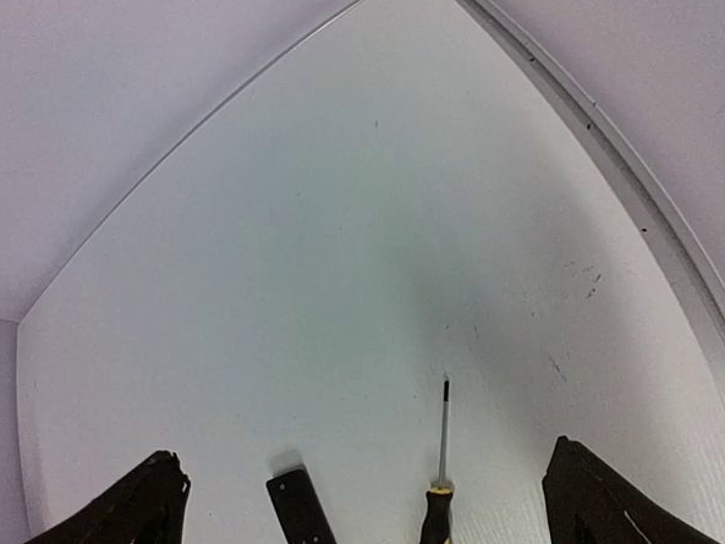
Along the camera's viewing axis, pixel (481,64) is 0.338 m out.
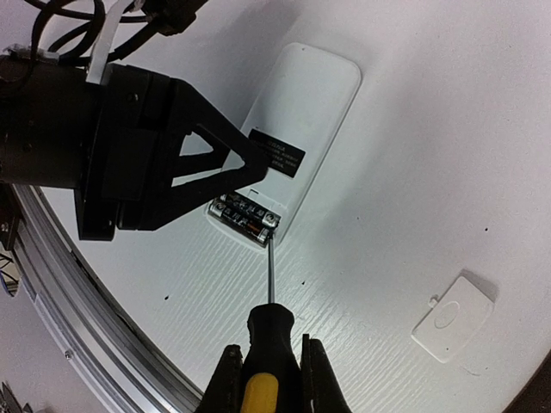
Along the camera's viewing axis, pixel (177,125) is 0.112 m out.
